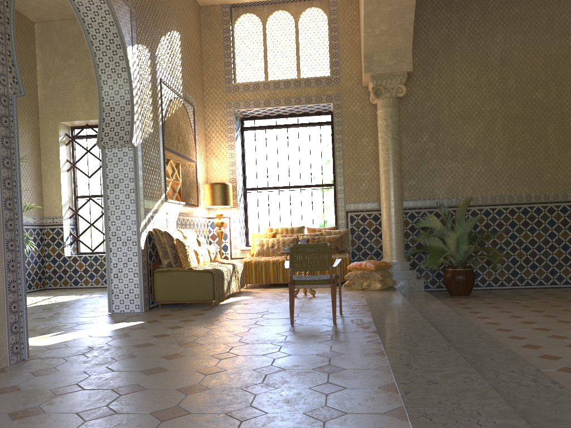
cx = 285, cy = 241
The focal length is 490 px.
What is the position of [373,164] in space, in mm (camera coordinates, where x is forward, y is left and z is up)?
(13660, -2445, 2128)

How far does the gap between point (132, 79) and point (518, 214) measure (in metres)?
10.2

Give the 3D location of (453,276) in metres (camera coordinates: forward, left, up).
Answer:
(11.97, -4.06, -0.85)

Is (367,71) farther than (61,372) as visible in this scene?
Yes

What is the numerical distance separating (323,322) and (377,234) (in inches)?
262

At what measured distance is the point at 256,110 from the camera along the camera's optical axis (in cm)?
1424

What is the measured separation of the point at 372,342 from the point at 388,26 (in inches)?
353

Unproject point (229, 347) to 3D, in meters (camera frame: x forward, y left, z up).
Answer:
(6.03, 0.68, -1.29)

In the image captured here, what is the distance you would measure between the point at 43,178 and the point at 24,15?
4678 mm

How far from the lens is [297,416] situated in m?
3.65

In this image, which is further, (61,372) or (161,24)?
(161,24)

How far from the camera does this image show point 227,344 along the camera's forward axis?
20.3ft

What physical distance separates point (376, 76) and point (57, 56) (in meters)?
9.38

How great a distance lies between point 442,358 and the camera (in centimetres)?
516

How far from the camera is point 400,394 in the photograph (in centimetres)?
406

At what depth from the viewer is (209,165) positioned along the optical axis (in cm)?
1418

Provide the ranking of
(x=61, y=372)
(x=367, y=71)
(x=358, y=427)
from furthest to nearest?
(x=367, y=71) → (x=61, y=372) → (x=358, y=427)

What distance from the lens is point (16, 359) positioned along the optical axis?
5.67 m

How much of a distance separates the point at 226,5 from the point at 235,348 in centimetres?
1141

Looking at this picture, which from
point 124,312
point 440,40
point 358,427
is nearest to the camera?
point 358,427

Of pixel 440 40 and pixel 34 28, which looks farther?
pixel 34 28

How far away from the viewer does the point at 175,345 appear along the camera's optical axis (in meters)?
6.28

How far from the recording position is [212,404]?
4.00 m
